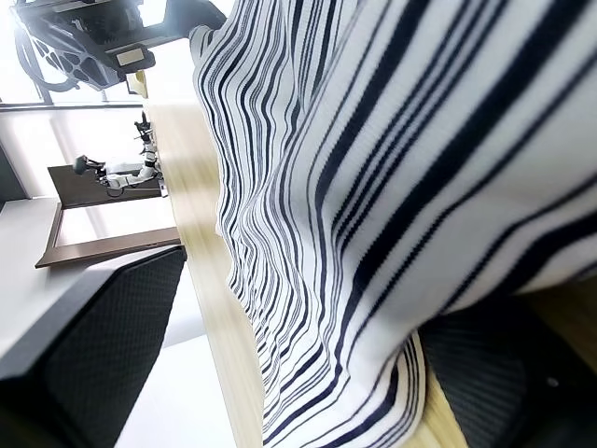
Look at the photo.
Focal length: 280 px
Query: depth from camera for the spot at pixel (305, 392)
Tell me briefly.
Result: The distance from the camera to the spot at pixel (305, 392) is 16.5 centimetres.
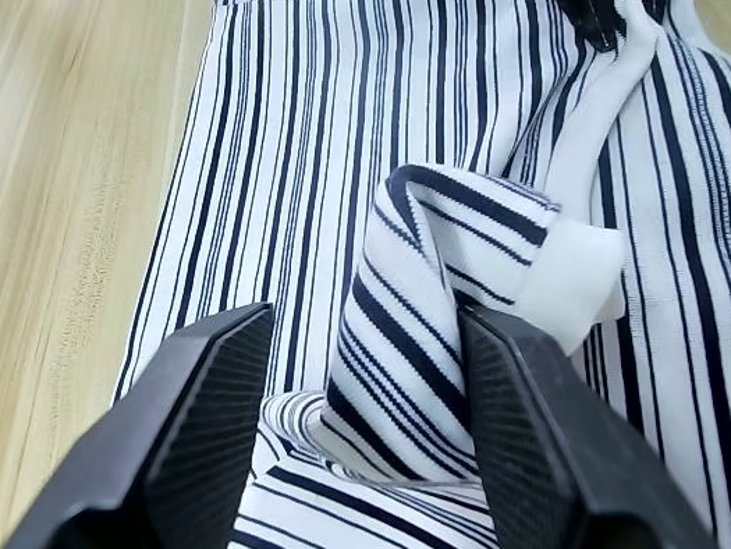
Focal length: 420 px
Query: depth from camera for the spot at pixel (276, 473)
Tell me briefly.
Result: The distance from the camera to the spot at pixel (276, 473) is 13.3 centimetres.
